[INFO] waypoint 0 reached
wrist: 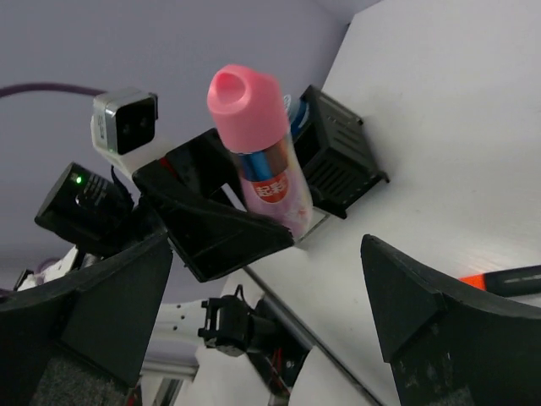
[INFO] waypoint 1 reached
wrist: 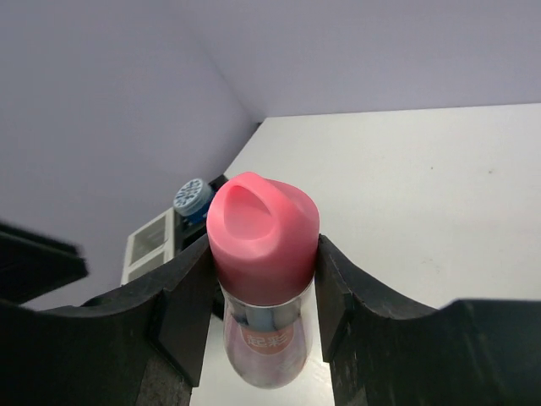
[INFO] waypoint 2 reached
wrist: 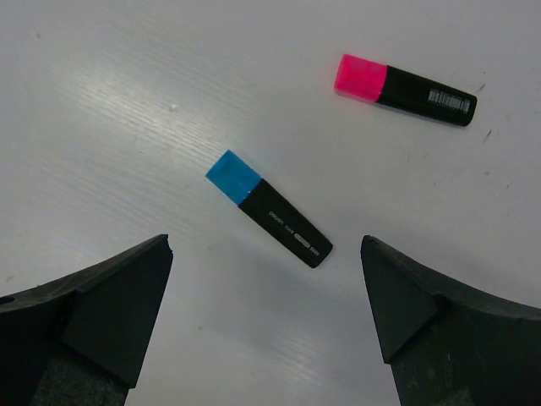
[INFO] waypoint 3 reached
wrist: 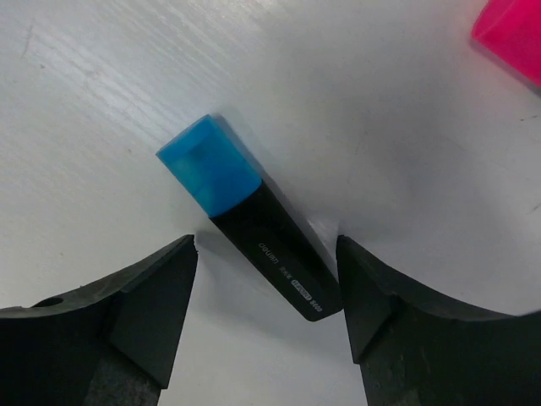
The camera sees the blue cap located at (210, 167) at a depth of 119 mm.
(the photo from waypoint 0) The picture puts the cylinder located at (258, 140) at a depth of 190 mm.
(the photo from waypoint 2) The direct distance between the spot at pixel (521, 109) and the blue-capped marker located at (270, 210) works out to 210 mm.
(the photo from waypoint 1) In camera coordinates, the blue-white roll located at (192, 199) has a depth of 502 mm.
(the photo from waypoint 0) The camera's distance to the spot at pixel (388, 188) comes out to 523 mm.
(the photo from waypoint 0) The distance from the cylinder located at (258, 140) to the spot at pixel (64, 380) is 142 mm.
